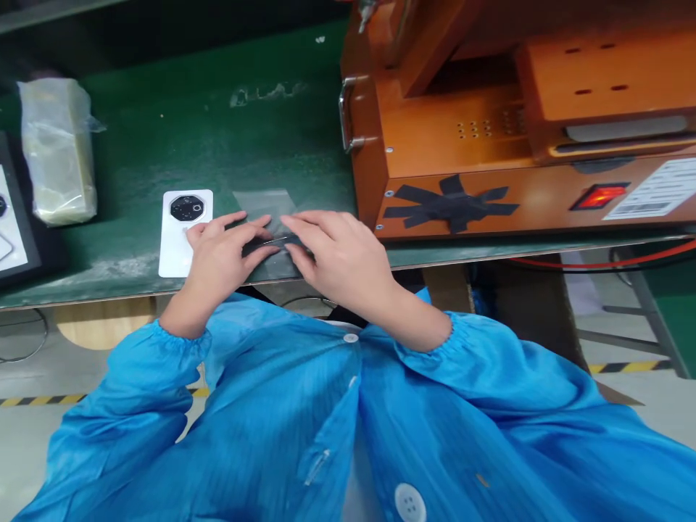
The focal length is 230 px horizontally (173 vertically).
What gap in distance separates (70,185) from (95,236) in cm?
9.4

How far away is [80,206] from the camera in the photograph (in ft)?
0.677

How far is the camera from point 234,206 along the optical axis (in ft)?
0.968

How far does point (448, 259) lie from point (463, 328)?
119 mm

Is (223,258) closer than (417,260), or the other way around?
(223,258)

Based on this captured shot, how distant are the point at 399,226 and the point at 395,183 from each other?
59 mm

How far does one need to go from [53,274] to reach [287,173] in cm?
40.1

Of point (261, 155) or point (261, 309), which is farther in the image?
point (261, 309)

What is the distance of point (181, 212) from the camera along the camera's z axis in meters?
0.274

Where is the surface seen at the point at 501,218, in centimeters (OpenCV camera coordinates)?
(14.2, -5.5, 30.1)

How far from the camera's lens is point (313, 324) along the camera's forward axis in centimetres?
39.4

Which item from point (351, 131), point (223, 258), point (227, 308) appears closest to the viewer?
point (223, 258)

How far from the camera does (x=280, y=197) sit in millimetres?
311

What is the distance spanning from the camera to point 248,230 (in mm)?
241

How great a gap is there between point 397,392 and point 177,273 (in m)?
0.304

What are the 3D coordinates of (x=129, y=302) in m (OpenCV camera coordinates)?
(-0.581, 0.153, 0.482)

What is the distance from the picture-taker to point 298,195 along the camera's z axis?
31.7cm

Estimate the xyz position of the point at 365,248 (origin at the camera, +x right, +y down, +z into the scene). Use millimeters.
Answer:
(14, -15, 229)

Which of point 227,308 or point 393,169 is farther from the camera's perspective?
point 227,308

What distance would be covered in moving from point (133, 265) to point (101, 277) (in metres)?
0.055

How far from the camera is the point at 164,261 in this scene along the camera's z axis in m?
0.260

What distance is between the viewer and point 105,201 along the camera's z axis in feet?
0.821

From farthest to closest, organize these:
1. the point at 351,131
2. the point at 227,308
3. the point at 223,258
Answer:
the point at 227,308
the point at 351,131
the point at 223,258
